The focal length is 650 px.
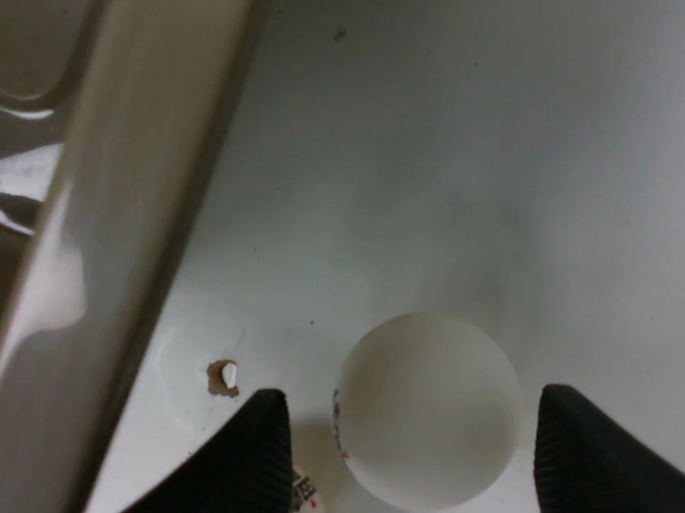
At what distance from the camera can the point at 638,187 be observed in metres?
0.14

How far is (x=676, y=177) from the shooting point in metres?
0.14

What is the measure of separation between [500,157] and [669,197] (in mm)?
37

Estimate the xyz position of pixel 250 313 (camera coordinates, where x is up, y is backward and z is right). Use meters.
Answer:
(-0.013, -0.150, -0.021)

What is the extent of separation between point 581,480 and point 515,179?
7.1 centimetres

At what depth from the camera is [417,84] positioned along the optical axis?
0.468 ft

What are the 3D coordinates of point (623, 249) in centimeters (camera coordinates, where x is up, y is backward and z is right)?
(0.2, -13.8, 6.1)

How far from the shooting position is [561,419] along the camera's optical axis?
9.8 cm

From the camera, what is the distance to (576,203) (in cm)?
13.9

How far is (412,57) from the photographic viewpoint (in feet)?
0.47

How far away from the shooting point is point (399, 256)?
0.474ft

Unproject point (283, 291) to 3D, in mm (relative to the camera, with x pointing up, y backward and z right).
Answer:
(-8, -148, -13)

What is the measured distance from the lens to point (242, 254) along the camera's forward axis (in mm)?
149

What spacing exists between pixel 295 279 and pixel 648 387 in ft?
0.27

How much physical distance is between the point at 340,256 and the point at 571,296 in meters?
0.05

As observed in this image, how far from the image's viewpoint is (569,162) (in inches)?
5.46

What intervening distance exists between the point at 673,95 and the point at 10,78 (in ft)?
0.47

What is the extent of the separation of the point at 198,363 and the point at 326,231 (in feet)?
0.14
